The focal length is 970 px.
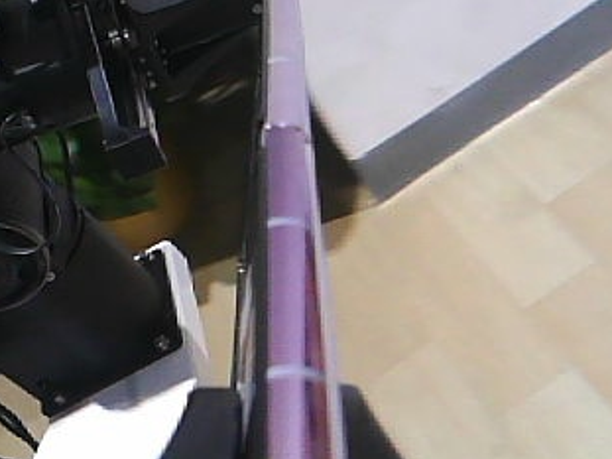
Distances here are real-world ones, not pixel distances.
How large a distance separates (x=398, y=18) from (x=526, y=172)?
323 millimetres

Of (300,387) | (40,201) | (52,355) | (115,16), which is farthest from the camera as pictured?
(52,355)

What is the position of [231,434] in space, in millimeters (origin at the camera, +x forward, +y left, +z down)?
(83, 6, 18)

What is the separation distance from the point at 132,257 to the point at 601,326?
0.892 m

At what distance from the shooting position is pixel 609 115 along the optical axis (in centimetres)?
152.7

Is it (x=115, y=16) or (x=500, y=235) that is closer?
(x=115, y=16)

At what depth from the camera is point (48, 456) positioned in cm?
56.3

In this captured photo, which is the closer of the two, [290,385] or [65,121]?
[290,385]

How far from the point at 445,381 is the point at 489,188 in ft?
1.356

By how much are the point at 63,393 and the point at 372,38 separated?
95.2 cm

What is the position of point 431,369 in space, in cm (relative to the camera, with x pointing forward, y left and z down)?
(125.4, -16.2, 18.0)

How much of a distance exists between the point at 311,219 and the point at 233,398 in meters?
0.023

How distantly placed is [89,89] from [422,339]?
93.8cm

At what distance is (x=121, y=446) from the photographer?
545mm

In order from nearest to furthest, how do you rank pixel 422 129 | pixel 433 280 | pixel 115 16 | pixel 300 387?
pixel 300 387, pixel 115 16, pixel 433 280, pixel 422 129

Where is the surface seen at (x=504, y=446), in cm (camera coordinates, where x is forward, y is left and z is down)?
(114.9, -23.3, 25.4)

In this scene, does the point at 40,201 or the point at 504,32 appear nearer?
the point at 40,201

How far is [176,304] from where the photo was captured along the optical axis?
0.595m

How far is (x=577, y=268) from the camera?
54.52 inches

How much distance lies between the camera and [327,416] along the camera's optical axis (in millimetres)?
83

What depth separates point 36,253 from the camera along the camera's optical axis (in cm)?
46.7

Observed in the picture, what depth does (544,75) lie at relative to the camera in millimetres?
1580

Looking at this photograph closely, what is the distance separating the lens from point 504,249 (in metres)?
1.455
